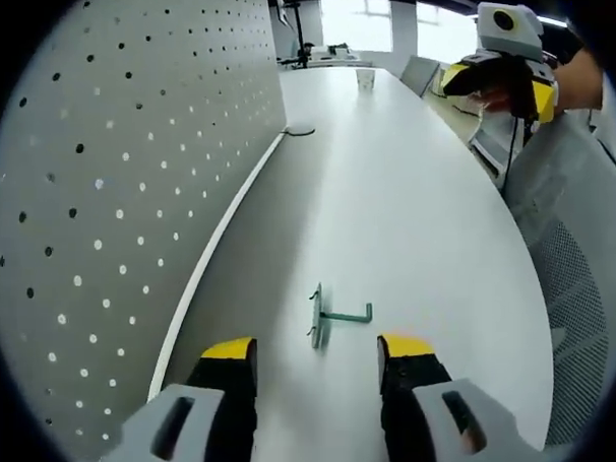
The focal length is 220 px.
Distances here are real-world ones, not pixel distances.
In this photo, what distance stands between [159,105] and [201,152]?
67 mm

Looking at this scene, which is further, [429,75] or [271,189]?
[429,75]

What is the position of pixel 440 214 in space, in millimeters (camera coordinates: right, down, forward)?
(142, -19, 200)

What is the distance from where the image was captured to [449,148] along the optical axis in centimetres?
30.1

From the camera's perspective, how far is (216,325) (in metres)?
0.148

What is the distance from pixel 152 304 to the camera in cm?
12.3

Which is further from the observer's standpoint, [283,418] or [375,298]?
[375,298]

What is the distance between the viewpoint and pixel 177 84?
0.385 ft

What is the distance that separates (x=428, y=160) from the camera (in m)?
0.273

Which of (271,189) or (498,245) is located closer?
(498,245)

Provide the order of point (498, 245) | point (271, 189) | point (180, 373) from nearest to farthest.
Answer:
1. point (180, 373)
2. point (498, 245)
3. point (271, 189)

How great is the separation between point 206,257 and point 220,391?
0.152 m

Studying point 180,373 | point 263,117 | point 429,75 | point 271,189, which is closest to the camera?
point 180,373

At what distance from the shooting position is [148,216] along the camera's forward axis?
4.75 inches

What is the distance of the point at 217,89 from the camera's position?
168 mm

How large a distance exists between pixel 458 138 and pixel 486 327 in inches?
15.18

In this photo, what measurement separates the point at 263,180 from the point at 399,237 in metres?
0.181

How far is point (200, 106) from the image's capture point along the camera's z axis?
0.153 m

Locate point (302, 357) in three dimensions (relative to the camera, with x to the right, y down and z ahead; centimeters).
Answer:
(-0.4, 8.6, 12.8)

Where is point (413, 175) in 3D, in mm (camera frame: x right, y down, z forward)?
(136, -74, 250)

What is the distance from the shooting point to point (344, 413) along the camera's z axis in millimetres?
98

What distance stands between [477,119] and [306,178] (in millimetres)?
4558

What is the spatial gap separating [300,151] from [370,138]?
0.123m
